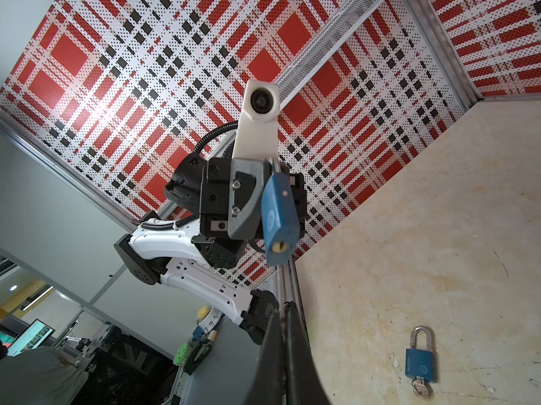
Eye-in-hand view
Which object, the surface at column 171, row 315 or the surface at column 273, row 253, has more distance to the camera?
Answer:
surface at column 171, row 315
Check which of the surface at column 53, row 240 and the surface at column 403, row 262 is farther from the camera.
Answer:
surface at column 53, row 240
Which one's further back, the surface at column 86, row 266 or the surface at column 486, row 64?
Answer:
surface at column 86, row 266
What's the range from the camera to the surface at column 234, row 338? Give it in inches. A rough figure will do. Digits only.
Answer:
30
